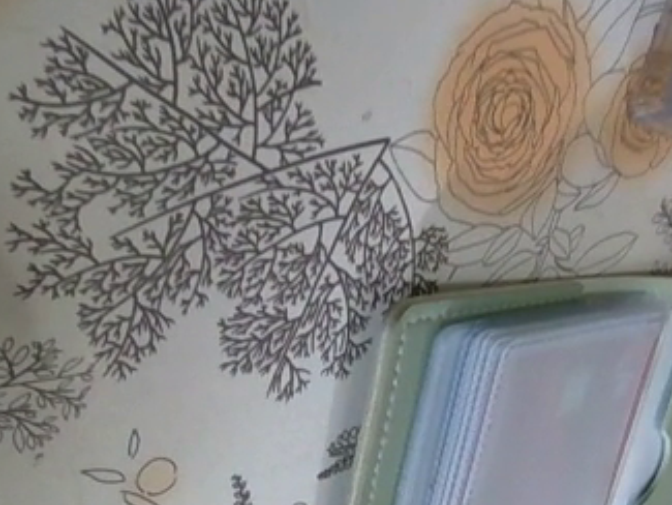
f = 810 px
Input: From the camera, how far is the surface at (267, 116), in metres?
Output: 0.12
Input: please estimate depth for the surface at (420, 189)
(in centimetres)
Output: 15
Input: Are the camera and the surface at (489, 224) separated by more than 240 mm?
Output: No
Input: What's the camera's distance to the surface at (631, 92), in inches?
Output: 7
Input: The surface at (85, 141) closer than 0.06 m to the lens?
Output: No
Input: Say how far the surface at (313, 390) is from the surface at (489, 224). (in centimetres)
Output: 5
